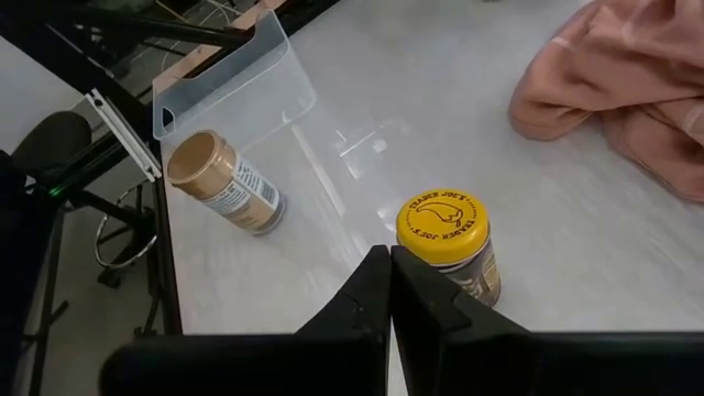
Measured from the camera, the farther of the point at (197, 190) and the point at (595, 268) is the point at (197, 190).
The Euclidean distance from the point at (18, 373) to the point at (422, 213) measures 2462mm.
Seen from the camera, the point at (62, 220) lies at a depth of 2325mm.
